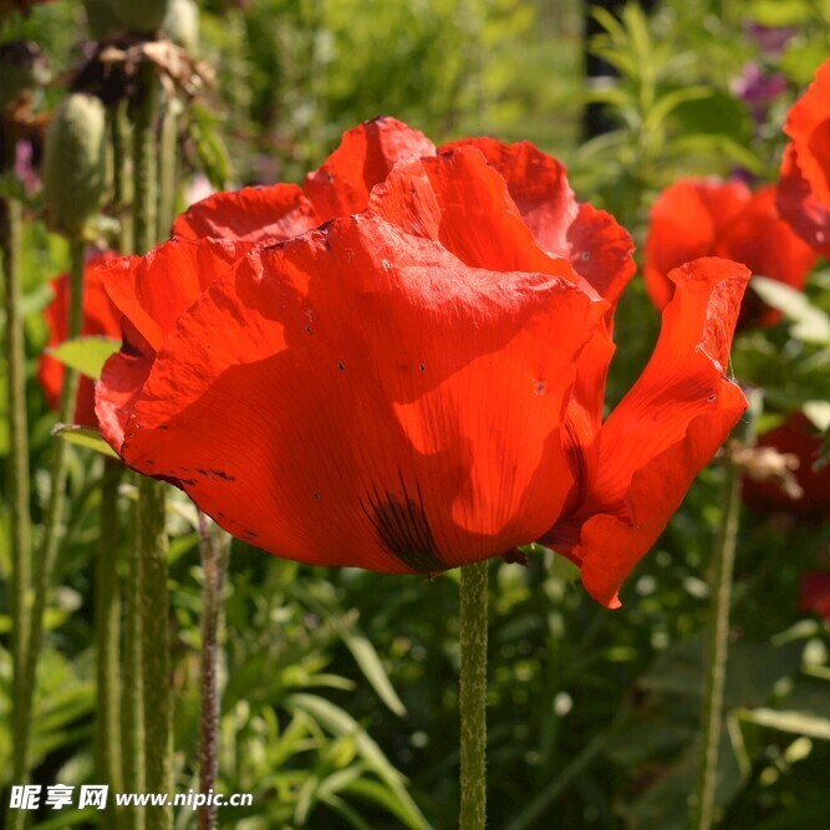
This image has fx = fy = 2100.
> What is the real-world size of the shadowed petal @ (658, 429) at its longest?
~6.6 cm
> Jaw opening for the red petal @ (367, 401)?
~7.8 cm
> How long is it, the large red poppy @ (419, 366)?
~11.2 cm
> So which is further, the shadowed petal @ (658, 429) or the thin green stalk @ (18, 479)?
The thin green stalk
